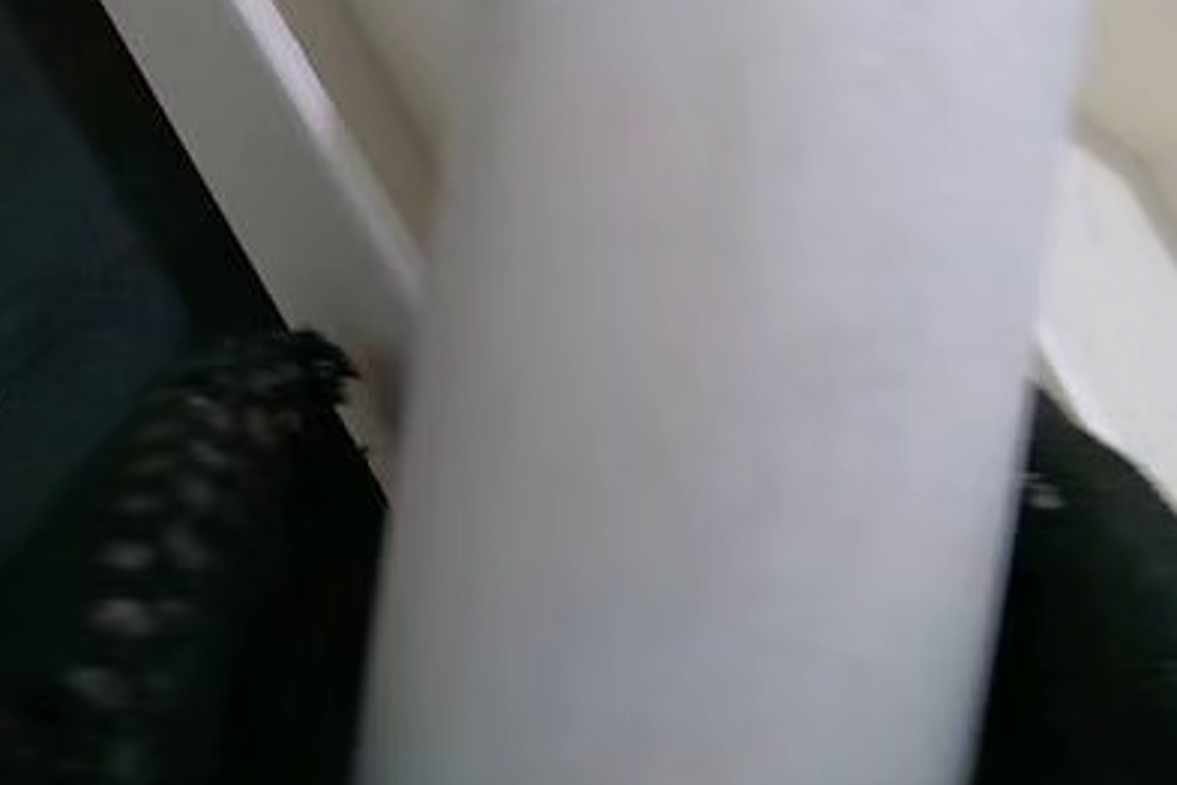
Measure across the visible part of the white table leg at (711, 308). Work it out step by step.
Physical size ~ 3.4 cm
Edges: (429, 276), (1030, 346)
Size in pixels = sqrt((1030 - 429)**2 + (346 - 276)**2) = 605 px
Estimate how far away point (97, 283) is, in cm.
11.8
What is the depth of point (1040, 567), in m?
0.07
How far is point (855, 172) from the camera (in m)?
0.06
